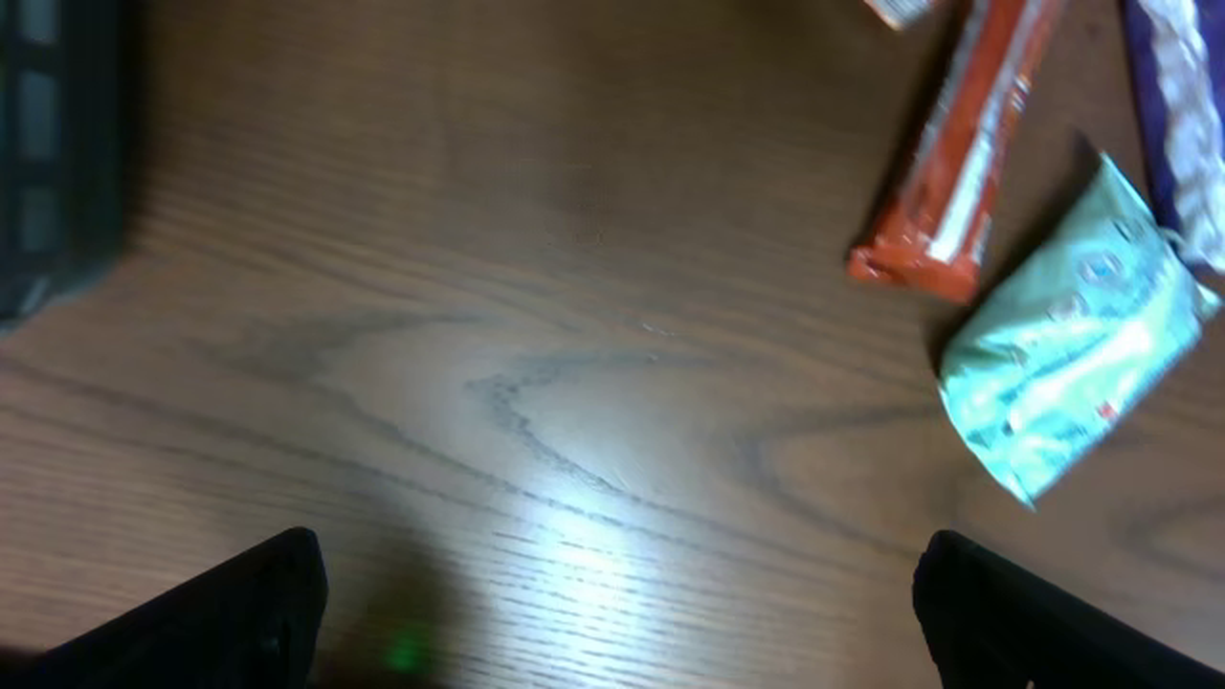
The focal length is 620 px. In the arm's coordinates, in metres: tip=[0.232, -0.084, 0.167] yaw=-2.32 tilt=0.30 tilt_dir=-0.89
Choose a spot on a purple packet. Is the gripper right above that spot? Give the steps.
Purple packet: at (1193, 146)
Spot straight below the gripper: (597, 359)
Gap right in the picture: about 0.224 m
Gap up in the picture: about 0.090 m
Picture right, in the arm's axes = (cos(yaw), sin(yaw)) = (cos(-2.32), sin(-2.32)) = (-0.681, -0.732)
Picture up, in the arm's axes = (-sin(yaw), cos(yaw)) = (0.732, -0.681)
Move = gap right * picture right + gap up * picture up = 0.224 * (-0.681, -0.732) + 0.090 * (0.732, -0.681) = (-0.087, -0.225) m
Goal = tip + move = (0.232, -0.084) + (-0.087, -0.225) = (0.145, -0.309) m
Length of the move = sqrt((-0.087)^2 + (-0.225)^2) = 0.241 m
Lined up (within 0.02 m)? 0.241 >= 0.02, so no
